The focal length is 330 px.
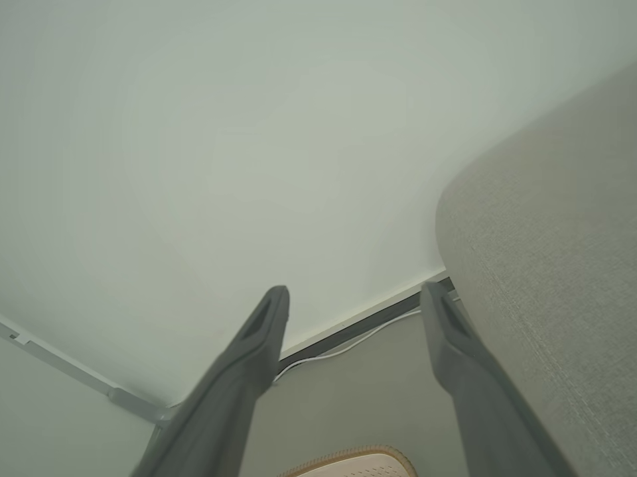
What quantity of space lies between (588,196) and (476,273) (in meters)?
0.120

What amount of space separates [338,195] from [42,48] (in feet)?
1.580

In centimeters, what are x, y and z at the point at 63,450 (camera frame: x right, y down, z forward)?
(-56.4, 47.1, 74.7)

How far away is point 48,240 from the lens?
0.674 m

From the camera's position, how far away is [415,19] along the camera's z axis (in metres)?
0.452

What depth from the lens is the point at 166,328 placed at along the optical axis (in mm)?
816

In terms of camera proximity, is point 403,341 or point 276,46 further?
point 403,341

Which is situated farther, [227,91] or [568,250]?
[227,91]

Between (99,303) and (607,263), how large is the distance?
0.896 meters

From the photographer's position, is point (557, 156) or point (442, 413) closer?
point (557, 156)

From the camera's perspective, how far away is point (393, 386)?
641 millimetres

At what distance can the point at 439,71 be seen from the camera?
1.605 feet

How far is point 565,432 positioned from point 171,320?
31.34 inches

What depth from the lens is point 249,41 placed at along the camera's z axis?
47.2 cm

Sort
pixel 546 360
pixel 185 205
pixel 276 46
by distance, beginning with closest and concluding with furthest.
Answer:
pixel 546 360 → pixel 276 46 → pixel 185 205

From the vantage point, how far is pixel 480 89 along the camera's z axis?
502mm

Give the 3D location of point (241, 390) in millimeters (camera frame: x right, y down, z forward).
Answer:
(-19, 39, 85)

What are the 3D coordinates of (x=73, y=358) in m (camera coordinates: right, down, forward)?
(-0.612, 0.300, 0.858)

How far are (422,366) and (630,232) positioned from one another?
492 mm

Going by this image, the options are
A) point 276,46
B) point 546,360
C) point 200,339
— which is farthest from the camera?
point 200,339

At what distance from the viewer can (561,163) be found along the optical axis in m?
0.315

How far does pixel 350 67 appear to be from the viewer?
0.491m

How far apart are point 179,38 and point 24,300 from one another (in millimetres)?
680
